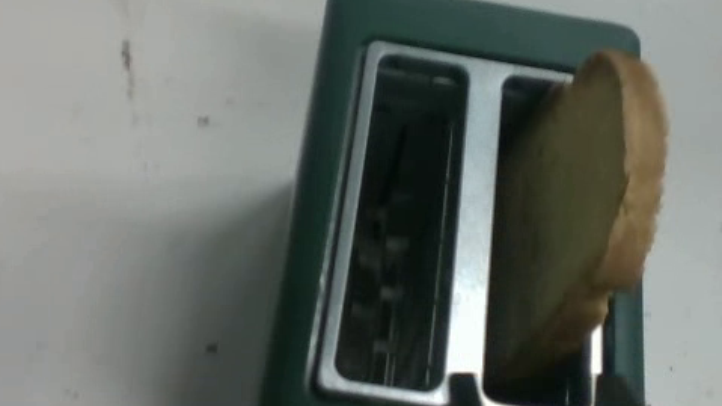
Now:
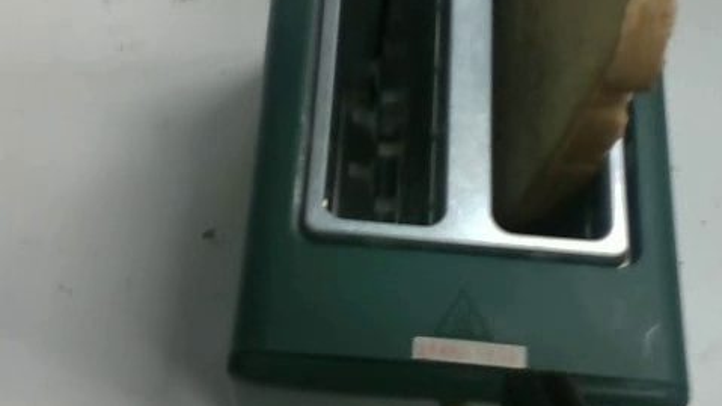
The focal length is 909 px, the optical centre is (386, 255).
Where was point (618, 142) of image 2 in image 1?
[599, 327]
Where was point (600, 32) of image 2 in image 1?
[589, 235]
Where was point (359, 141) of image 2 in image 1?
[364, 282]
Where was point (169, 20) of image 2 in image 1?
[192, 142]
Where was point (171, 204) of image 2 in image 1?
[179, 317]
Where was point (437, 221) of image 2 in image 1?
[434, 386]
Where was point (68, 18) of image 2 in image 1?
[98, 134]
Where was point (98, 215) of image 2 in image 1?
[110, 323]
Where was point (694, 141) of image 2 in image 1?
[668, 291]
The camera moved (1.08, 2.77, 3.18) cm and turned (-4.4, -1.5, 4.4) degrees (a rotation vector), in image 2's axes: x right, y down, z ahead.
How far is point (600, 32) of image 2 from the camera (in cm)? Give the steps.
In image 1: (589, 235)
Lens distortion: small
With the camera's turn undone = (589, 235) rotated by (4.4, 1.5, -4.4) degrees = (610, 148)
Disparity in y = 148 - 32 = 116 px
Pixels from centre = 148 - 255 = -107 px
Depth = (focal length * move down - pixels from centre * move ahead) / disparity = (909 * 2.77 - (-107) * 3.18) / 116 = (2517.93 - (-340.26)) / 116 = 2858.19 / 116 = 24.6 cm
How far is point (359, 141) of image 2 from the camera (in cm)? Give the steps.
In image 1: (364, 282)
Lens distortion: small
With the camera's turn undone = (364, 282) rotated by (4.4, 1.5, -4.4) degrees = (387, 213)
Disparity in y = 213 - 141 = 72 px
Pixels from centre = 213 - 255 = -42 px
Depth = (focal length * move down - pixels from centre * move ahead) / disparity = (909 * 2.77 - (-42) * 3.18) / 72 = (2517.93 - (-133.56)) / 72 = 2651.49 / 72 = 36.8 cm
